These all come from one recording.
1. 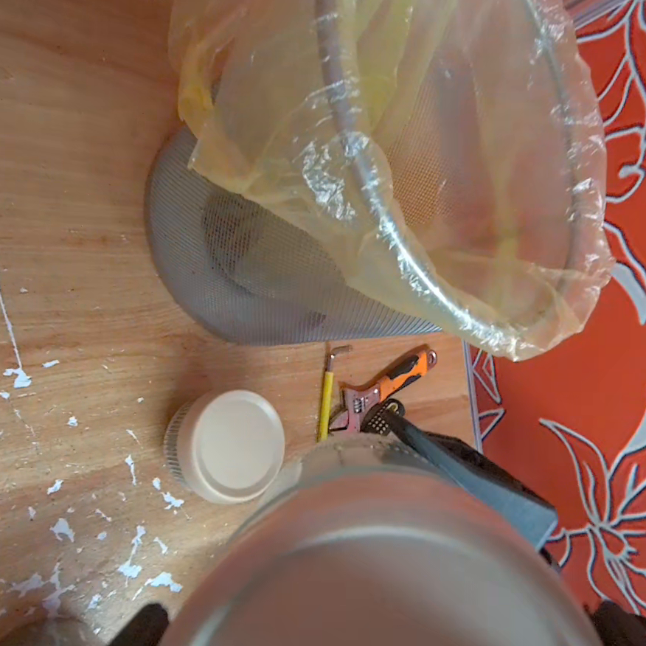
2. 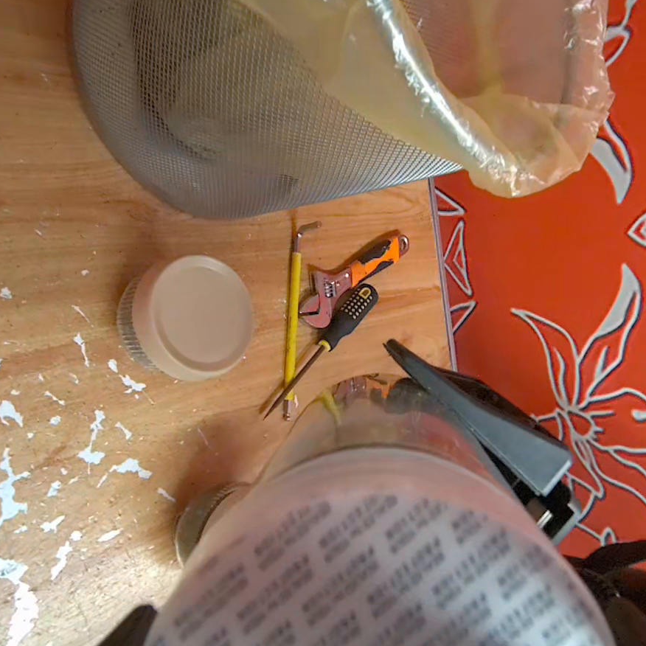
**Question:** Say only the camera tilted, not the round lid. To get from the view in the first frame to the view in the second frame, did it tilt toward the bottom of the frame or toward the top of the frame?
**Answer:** toward the bottom of the frame

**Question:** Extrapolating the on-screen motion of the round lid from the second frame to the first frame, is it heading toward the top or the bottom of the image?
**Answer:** the bottom

